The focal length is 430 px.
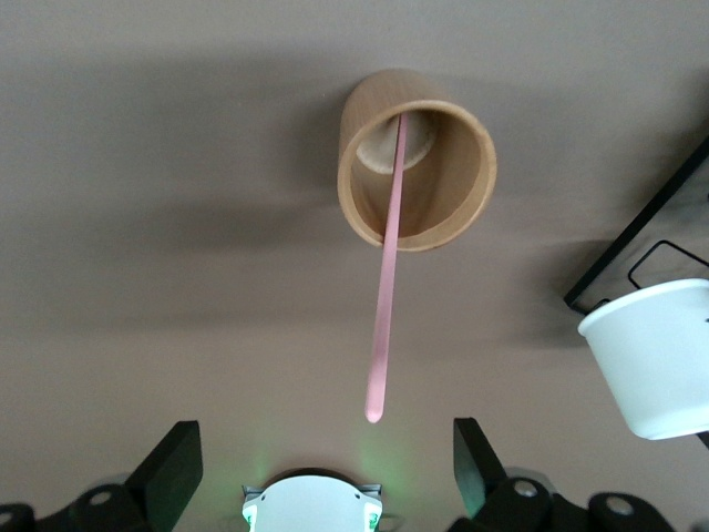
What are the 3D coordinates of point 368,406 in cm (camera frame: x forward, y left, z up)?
(19.2, -0.5, -6.2)

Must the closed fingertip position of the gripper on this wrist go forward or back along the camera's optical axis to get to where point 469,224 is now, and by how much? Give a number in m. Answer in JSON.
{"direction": "forward", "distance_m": 0.064}

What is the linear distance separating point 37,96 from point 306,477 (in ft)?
1.59

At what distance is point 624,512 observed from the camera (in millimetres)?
92

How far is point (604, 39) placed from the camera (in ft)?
0.96

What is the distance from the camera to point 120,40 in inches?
11.36

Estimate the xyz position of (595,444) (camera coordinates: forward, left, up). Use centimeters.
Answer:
(53.9, -30.3, -22.5)

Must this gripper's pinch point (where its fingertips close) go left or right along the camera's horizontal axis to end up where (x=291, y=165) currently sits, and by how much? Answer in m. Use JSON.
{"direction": "left", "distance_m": 0.041}

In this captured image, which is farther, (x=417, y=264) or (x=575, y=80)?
(x=417, y=264)

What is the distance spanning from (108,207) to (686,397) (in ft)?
1.44

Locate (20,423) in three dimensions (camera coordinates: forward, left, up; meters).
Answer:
(0.498, 0.394, -0.183)

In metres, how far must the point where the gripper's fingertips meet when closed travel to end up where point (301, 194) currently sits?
0.23

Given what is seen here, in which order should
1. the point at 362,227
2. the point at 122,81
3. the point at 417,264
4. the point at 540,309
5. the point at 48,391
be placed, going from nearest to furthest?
the point at 362,227
the point at 122,81
the point at 417,264
the point at 540,309
the point at 48,391

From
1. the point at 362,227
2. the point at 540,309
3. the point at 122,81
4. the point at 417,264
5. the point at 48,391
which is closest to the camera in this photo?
the point at 362,227

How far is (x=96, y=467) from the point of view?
546 millimetres

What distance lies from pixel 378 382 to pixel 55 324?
0.38m

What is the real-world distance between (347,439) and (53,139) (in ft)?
1.40

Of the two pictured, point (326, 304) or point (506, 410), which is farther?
point (506, 410)

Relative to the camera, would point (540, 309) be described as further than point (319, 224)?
Yes

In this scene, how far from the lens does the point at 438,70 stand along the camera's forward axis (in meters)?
0.30

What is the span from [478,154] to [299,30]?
0.16 meters

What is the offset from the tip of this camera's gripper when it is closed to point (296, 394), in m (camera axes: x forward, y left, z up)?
(0.315, 0.057, -0.081)

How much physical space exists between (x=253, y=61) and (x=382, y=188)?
126 mm

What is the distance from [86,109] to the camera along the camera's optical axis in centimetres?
31.2

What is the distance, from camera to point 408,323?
0.43m

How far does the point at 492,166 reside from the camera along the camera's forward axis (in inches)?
8.34

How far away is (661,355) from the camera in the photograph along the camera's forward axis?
0.903 feet
